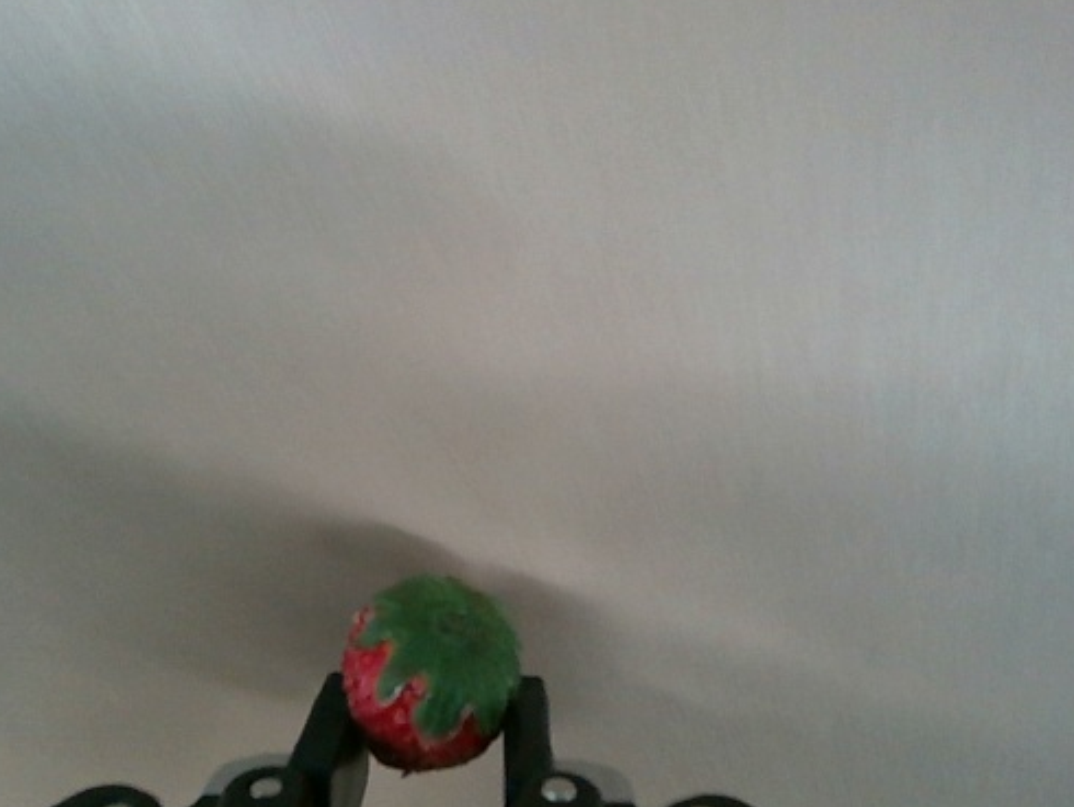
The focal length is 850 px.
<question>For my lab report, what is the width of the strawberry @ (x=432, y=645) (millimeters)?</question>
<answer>The strawberry @ (x=432, y=645) has a width of 30 millimeters.</answer>
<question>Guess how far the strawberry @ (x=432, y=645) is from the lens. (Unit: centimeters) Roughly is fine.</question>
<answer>The distance from the camera to the strawberry @ (x=432, y=645) is 14 centimeters.</answer>
